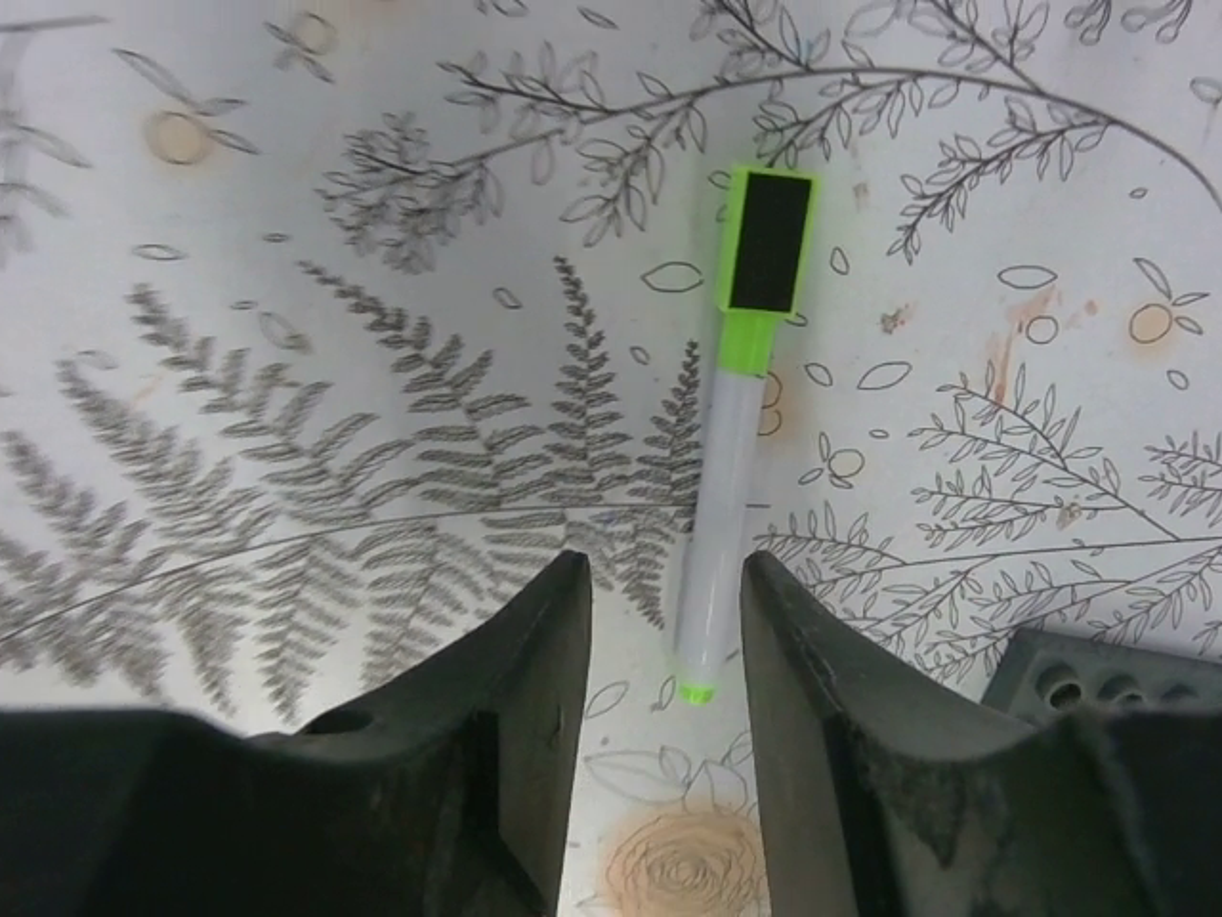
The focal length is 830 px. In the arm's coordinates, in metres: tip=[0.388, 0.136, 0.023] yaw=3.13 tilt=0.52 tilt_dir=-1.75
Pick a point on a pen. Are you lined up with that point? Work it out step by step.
Pen: at (770, 191)
Going straight down, the gripper lands at: (656, 528)
Offset right in the image ≈ 0.018 m
Offset up in the image ≈ 0.064 m
Image right, in the arm's axes = (cos(yaw), sin(yaw)) = (cos(3.13), sin(3.13)) = (-1.000, 0.012)
Image up, in the arm's axes = (-sin(yaw), cos(yaw)) = (-0.012, -1.000)
Move = offset right × image right + offset up × image up = 0.018 × (-1.000, 0.012) + 0.064 × (-0.012, -1.000) = (-0.019, -0.064) m
Goal = tip + move = (0.388, 0.136) + (-0.019, -0.064) = (0.369, 0.072) m
Distance to move = √((-0.019)² + (-0.064)²) = 0.067 m
Lined up (within 0.02 m)? 0.067 ≥ 0.02, so no
